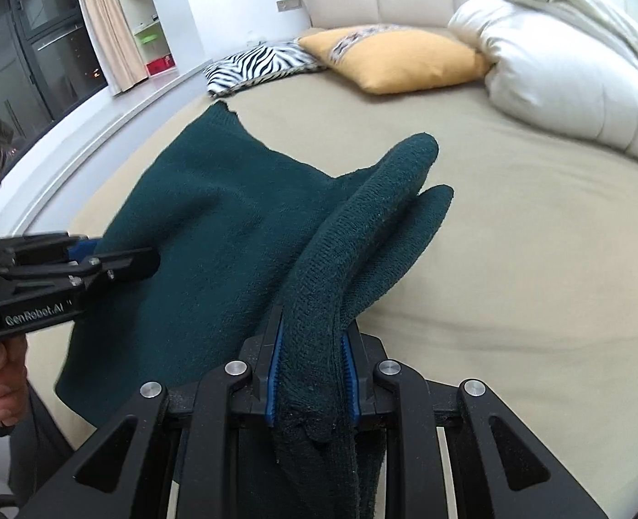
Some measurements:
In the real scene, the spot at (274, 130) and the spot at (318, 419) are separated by 56 cm, point to point.
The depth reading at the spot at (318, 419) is 8 cm.
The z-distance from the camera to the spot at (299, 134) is 50 cm.
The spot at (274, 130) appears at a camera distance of 53 cm.
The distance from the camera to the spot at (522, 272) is 27 cm.
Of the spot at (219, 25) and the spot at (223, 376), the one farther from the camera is the spot at (219, 25).
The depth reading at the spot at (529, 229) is 30 cm.
